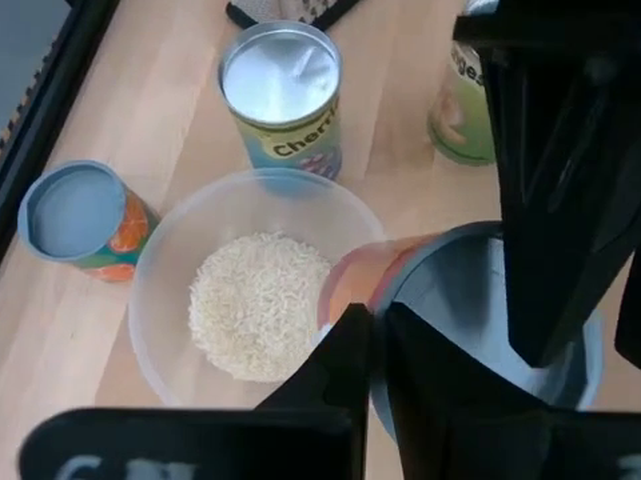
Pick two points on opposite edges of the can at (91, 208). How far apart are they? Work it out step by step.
Real size ≈ 6.0 cm
Edge pixels: (66, 262), (109, 170)
Apparent size = √((109 − 66)² + (262 − 170)²) = 102 px
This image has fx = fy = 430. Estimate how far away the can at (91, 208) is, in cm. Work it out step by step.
Distance = focal length × real size ÷ apparent size = 430 × 6.0 ÷ 102 = 25.3 cm
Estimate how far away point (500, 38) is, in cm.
9.0
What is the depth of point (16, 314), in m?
0.294
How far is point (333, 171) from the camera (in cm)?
30.2
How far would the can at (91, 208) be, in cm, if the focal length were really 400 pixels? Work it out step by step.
Distance = focal length × real size ÷ apparent size = 400 × 6.0 ÷ 102 = 23.5 cm
